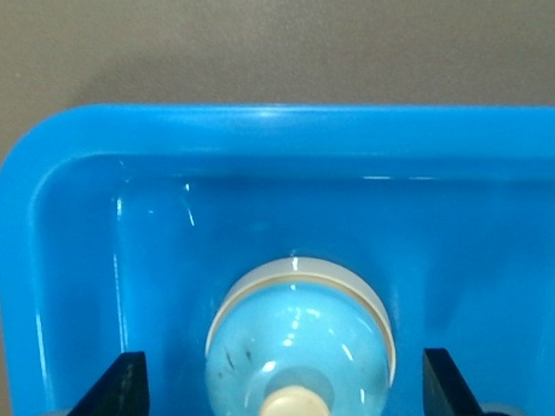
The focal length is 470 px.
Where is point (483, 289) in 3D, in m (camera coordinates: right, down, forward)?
(0.073, 0.029, 0.161)

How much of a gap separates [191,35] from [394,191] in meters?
0.086

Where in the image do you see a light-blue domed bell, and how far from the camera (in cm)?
[299,362], 13.5 cm

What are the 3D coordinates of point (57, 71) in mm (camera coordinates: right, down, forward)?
(-75, -47, 164)

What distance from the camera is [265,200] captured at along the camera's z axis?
161 mm

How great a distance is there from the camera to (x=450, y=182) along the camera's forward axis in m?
0.153

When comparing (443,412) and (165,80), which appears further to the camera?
(165,80)

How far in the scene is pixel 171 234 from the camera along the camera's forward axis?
0.547ft

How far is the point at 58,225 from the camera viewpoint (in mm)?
146

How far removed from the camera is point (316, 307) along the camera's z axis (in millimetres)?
140

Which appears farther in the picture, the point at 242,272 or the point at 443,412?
the point at 242,272

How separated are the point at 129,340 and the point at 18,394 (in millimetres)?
37

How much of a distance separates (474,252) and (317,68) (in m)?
0.083

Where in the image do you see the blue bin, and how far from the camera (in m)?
(288, 144), 0.130 m

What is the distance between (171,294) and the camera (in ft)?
0.565

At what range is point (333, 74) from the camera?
0.506 ft

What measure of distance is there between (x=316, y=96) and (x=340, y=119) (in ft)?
0.108

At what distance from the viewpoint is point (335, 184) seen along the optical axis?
0.158 meters
